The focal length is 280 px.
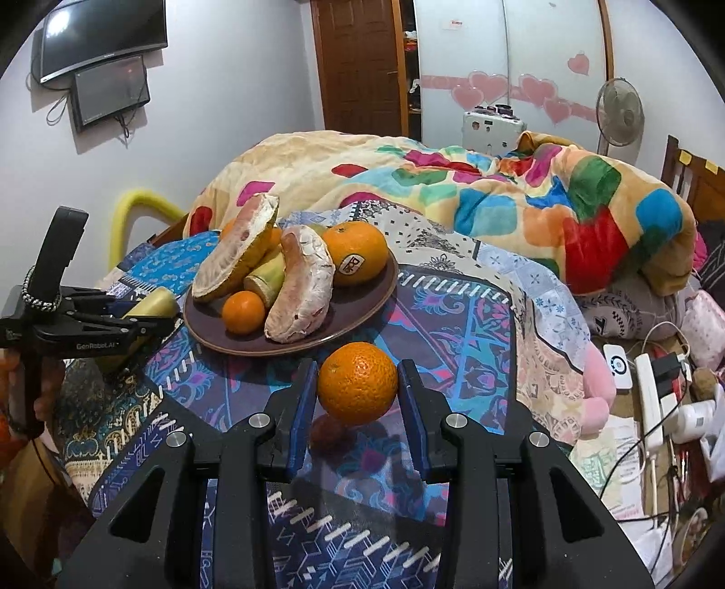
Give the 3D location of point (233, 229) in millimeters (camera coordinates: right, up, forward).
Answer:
(-104, 62, 221)

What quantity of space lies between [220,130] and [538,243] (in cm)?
181.8

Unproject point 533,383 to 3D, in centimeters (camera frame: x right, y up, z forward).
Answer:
(21.5, -9.9, 27.6)

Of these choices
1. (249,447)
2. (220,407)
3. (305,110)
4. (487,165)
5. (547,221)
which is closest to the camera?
(249,447)

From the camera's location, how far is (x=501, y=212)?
1.450 ft

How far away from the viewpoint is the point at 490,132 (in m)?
1.234

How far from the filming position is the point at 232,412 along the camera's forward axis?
6.28 inches

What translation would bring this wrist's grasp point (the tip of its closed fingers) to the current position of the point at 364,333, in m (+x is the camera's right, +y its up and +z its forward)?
(0.007, 0.013, 0.078)

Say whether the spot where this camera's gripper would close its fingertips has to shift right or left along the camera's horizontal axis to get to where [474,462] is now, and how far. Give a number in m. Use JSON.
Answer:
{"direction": "right", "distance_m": 0.030}

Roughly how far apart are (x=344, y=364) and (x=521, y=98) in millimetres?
2089

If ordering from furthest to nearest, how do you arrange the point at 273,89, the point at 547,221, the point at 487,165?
the point at 273,89 > the point at 487,165 > the point at 547,221

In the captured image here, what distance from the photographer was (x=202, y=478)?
0.061 metres

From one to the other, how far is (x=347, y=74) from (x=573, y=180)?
2.467m

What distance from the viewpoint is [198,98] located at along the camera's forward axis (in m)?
1.130

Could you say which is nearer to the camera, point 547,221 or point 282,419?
point 282,419

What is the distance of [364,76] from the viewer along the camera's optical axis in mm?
1952

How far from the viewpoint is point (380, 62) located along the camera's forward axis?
5.938ft

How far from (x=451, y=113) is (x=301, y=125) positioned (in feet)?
4.596

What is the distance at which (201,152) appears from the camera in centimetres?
131.1

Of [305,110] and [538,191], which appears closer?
[538,191]

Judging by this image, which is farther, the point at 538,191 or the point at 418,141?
the point at 418,141

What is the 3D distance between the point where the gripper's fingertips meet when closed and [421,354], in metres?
0.074

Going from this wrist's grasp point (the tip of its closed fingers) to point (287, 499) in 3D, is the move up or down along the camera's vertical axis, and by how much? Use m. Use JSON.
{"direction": "down", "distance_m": 0.068}

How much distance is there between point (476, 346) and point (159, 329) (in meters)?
0.266

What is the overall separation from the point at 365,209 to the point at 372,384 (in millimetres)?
361

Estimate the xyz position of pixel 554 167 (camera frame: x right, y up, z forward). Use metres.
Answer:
(0.494, 0.328, 0.500)

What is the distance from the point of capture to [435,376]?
0.171 metres
